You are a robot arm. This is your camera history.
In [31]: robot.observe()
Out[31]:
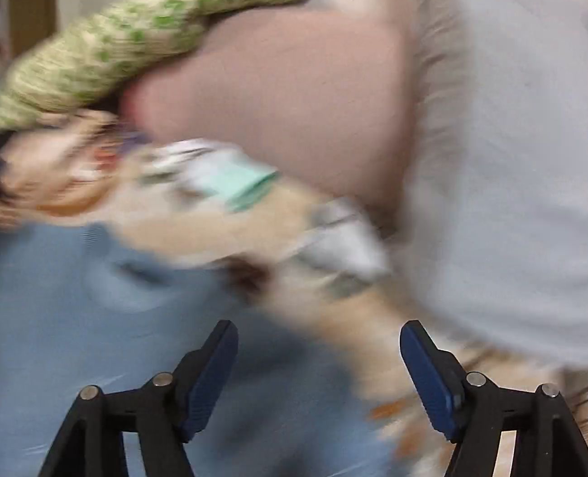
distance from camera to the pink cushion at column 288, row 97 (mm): 288
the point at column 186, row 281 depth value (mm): 236
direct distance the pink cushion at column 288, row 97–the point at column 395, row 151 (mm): 133
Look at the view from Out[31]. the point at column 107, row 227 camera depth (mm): 262
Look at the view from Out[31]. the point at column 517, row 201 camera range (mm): 139
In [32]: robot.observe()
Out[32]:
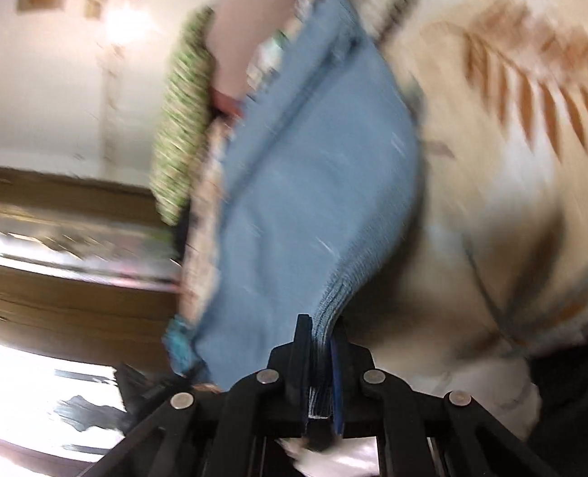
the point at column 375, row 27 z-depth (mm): 244
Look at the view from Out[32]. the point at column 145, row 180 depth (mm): 1471
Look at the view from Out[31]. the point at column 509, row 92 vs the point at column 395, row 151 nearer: point at column 509, row 92
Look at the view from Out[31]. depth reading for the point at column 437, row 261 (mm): 163
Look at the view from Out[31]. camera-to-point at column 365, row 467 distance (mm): 146
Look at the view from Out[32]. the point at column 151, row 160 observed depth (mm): 1389
